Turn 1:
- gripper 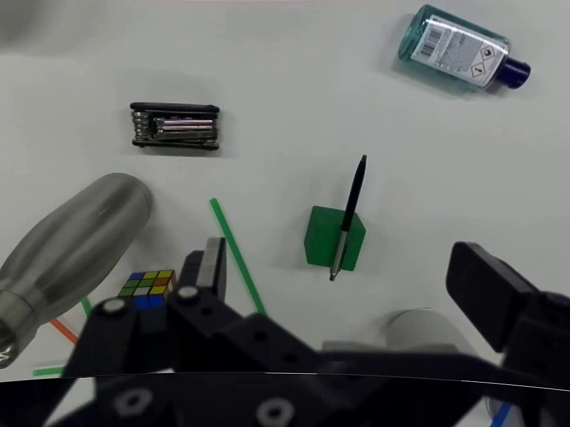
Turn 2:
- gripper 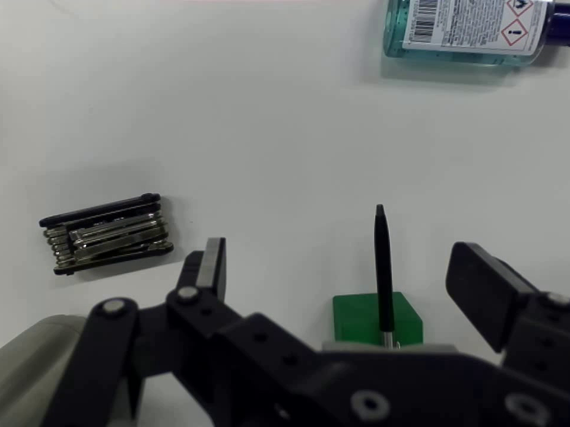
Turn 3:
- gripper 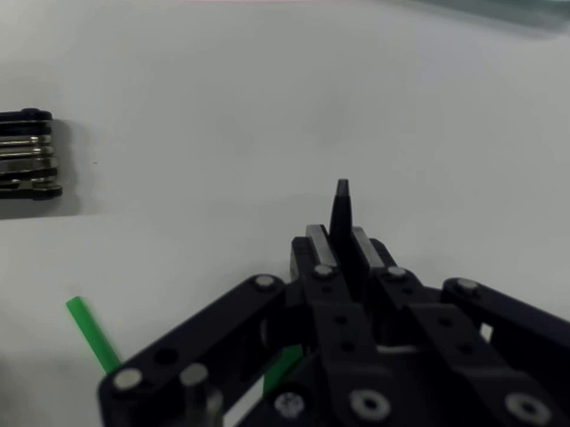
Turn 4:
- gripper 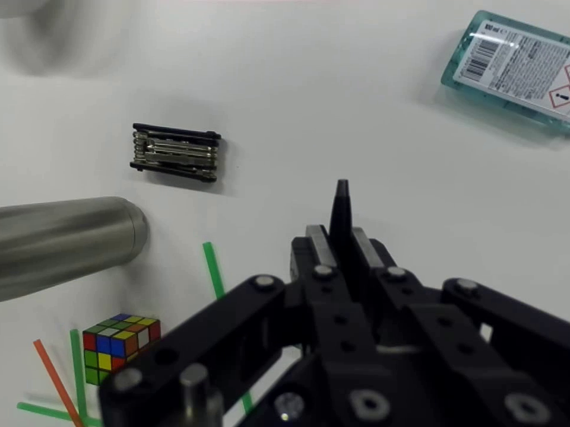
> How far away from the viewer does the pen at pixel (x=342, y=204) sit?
6.8 inches.
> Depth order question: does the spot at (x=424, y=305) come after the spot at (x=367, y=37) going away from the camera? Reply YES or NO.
NO.
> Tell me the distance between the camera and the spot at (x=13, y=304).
19.0 inches.
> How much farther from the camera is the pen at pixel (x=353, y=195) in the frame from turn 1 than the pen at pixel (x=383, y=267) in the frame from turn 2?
5.9 inches.
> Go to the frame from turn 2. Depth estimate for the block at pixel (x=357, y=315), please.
10.8 inches.
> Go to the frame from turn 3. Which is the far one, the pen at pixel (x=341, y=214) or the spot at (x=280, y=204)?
The spot at (x=280, y=204).
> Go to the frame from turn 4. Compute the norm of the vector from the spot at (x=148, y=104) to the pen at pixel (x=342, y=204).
11.3 inches.
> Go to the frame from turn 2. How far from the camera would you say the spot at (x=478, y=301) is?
5.8 inches.
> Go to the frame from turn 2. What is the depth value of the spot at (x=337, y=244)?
11.9 inches.
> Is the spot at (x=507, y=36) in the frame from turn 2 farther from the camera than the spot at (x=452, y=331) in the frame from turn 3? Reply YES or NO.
YES.
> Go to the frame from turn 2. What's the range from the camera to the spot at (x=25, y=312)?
12.3 inches.
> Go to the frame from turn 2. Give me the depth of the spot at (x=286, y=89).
11.1 inches.
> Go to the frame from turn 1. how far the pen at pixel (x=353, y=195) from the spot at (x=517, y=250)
8.8 inches.
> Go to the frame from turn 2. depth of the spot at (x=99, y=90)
11.1 inches.
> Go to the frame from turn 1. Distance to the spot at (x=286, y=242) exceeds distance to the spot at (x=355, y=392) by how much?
15.7 inches.
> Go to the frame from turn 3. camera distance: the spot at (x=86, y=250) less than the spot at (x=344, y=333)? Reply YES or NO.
NO.
